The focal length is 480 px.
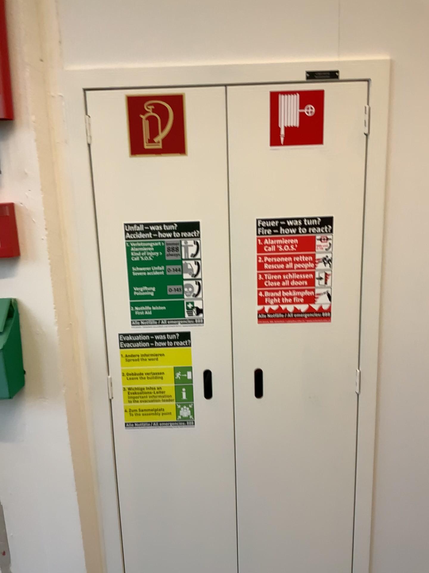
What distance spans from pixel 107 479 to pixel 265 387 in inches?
21.3

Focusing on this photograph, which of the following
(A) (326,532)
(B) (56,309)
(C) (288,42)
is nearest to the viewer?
(C) (288,42)

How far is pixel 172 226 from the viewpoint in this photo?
1.25m

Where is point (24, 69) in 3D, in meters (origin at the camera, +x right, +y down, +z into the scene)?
(-0.45, -0.50, 1.13)

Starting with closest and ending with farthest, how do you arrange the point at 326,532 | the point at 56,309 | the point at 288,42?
the point at 288,42
the point at 56,309
the point at 326,532

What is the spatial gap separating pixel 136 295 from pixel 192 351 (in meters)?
0.22

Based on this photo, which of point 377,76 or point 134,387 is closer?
point 377,76

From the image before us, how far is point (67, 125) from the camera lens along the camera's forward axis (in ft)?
3.92

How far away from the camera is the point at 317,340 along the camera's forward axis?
131 cm

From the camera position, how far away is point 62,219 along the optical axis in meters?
1.22

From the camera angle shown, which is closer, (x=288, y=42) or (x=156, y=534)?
(x=288, y=42)

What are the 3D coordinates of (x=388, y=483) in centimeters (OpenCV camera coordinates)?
(52, 60, 141)

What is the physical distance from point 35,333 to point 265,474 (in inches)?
30.0

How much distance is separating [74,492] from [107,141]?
98 centimetres

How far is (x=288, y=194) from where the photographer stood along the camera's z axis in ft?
4.04

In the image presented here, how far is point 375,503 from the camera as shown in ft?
4.69

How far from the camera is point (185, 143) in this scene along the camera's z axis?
1.21m

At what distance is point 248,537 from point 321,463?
0.33 m

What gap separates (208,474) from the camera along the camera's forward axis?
139cm

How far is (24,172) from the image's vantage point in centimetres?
118

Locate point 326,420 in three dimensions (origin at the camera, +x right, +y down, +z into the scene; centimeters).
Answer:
(32, 40, 135)

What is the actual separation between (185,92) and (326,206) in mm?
456

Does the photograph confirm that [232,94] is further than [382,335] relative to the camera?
No
